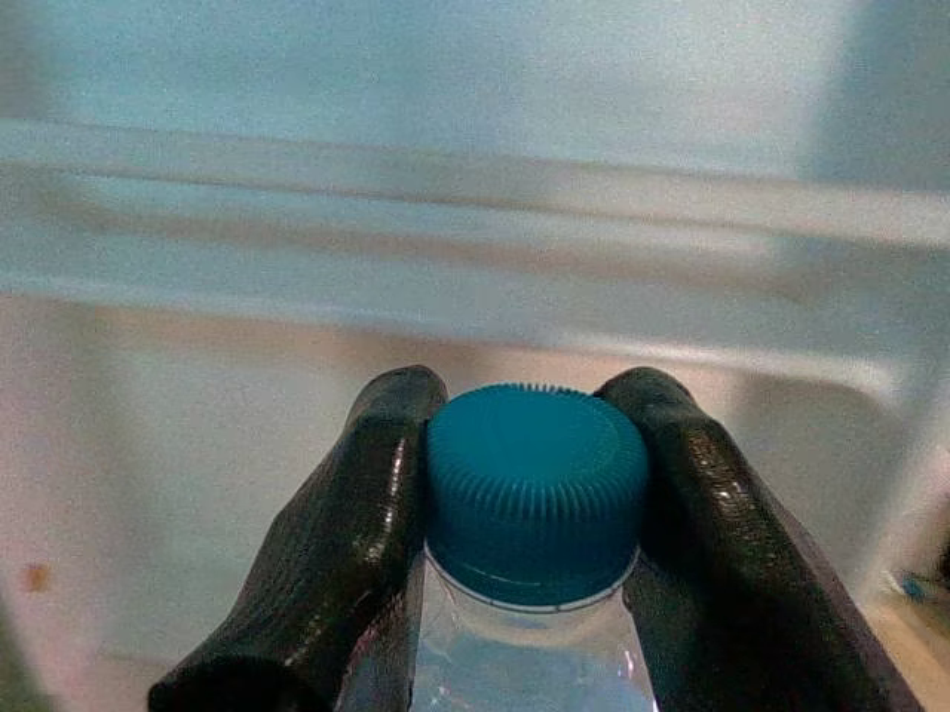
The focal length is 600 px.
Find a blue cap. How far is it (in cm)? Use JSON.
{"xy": [536, 466], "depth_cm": 7.0}
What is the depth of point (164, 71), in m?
0.20
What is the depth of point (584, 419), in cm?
7.8
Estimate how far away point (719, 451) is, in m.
0.07
